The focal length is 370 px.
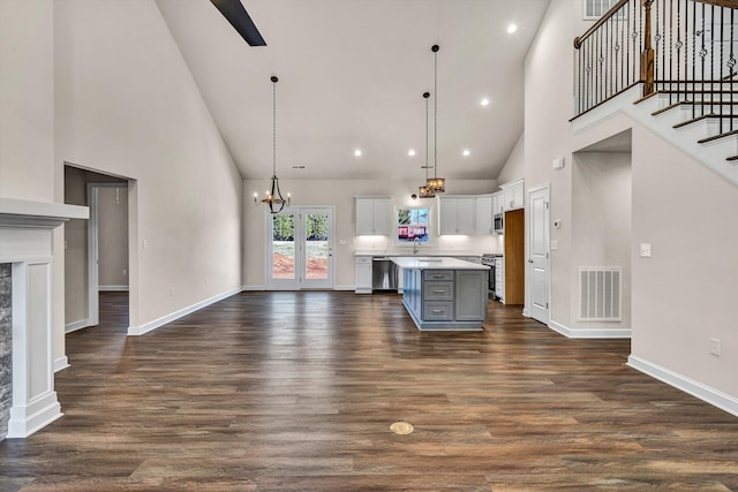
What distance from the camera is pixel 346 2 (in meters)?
5.25

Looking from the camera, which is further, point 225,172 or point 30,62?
point 225,172

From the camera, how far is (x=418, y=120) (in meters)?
7.40

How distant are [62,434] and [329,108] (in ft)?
20.4

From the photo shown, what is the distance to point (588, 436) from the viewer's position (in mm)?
2316

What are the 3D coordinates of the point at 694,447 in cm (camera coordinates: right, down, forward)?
(193, 119, 219)

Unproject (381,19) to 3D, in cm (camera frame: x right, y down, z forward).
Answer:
(18, -335, 546)

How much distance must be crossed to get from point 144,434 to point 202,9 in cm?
552

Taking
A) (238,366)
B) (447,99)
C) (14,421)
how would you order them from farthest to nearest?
(447,99)
(238,366)
(14,421)

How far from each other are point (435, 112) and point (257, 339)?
5.26m

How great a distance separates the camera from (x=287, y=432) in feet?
7.77

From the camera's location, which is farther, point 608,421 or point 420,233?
point 420,233

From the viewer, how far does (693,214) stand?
2.95 m

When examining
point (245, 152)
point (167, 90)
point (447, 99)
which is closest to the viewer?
point (167, 90)

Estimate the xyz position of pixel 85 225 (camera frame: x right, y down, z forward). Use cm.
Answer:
(-417, -31, 547)

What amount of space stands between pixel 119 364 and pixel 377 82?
5.60 metres

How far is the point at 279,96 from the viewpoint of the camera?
6.79 m

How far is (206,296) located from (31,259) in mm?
4795

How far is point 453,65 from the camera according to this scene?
6.20 metres

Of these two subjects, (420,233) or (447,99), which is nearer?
(447,99)

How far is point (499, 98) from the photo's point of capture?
6.90m

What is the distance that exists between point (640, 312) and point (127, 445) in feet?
14.1

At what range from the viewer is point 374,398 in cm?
289
